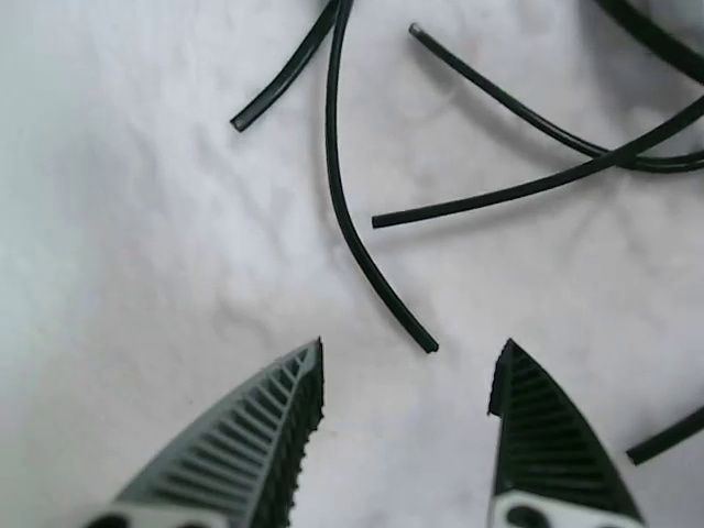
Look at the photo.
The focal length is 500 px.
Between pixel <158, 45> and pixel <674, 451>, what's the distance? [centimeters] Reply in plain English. The Euclidean distance from pixel <158, 45> to pixel <674, 451> measures 20.5 cm.
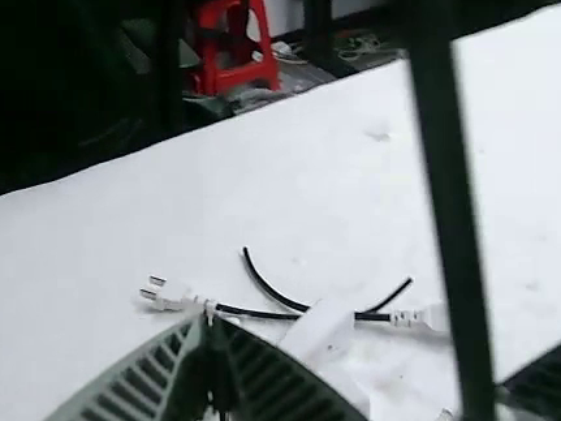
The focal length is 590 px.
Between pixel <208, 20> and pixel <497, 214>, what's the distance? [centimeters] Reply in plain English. The Euclidean distance from pixel <208, 20> to pixel <497, 214> measures 191.6 cm.
